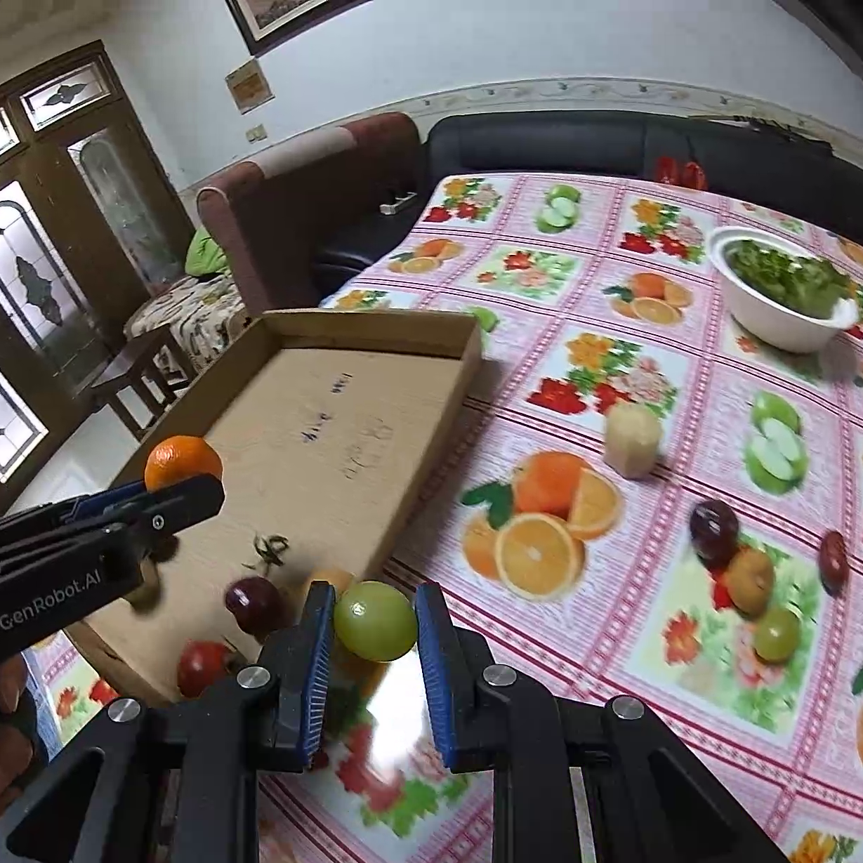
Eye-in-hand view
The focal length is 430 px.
Do you know how wide the green grape at pixel 373,616 is (mm)? 24 mm.
Give the depth of the dark red fruit at pixel 256,603 relative to the camera. Give it in mm. 195 mm.
Depth estimate for the green grape at pixel 373,616, please. Give it in mm. 111 mm.
